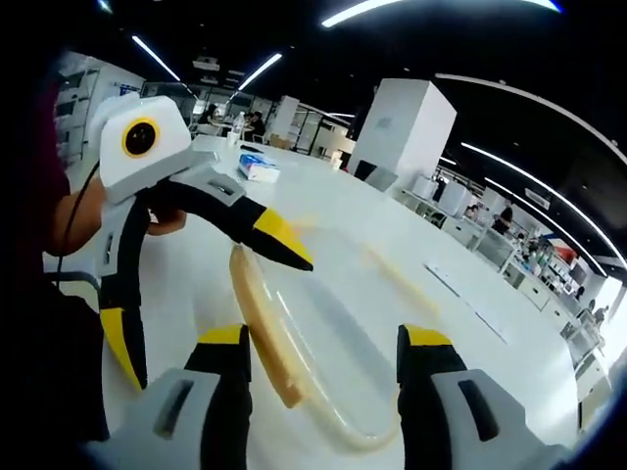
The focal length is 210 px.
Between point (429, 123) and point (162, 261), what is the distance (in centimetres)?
344.6

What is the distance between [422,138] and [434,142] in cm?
33.7

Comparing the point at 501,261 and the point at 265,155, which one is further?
the point at 501,261

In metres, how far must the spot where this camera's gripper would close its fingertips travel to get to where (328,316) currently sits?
0.105

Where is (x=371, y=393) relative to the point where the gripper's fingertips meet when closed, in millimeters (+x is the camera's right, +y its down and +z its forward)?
(31, 90, 22)

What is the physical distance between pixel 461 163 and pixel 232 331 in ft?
19.967

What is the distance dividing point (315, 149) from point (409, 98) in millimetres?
3365

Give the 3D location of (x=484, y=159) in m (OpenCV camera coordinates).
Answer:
(4.004, -1.990, 3.812)

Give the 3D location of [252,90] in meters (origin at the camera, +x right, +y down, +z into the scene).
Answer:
(-2.267, -4.527, 4.874)

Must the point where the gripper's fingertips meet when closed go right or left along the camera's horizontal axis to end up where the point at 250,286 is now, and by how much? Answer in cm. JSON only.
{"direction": "left", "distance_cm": 5.8}

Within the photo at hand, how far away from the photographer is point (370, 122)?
10.134ft

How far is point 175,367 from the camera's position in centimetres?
10.6

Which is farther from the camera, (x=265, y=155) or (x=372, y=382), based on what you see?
(x=265, y=155)

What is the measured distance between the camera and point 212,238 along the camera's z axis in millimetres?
273

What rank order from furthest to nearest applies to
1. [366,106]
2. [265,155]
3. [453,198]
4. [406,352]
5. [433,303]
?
[366,106] → [453,198] → [265,155] → [433,303] → [406,352]

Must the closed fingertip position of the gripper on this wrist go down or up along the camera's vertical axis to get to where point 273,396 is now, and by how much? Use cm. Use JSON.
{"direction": "down", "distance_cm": 7.0}

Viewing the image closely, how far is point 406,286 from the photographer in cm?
34.7

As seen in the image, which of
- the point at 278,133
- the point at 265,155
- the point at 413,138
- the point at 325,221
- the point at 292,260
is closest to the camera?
the point at 292,260

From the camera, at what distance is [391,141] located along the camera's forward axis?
277.6 centimetres

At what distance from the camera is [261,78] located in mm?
4341

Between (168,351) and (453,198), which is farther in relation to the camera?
(453,198)

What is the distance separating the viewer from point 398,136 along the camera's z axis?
2.677 m

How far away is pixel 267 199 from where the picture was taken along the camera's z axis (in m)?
0.485

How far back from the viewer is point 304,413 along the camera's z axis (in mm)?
117

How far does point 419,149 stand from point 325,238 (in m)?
3.044

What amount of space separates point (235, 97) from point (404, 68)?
200.03 inches

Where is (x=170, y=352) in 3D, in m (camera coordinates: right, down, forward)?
(-0.128, 0.095, 0.115)
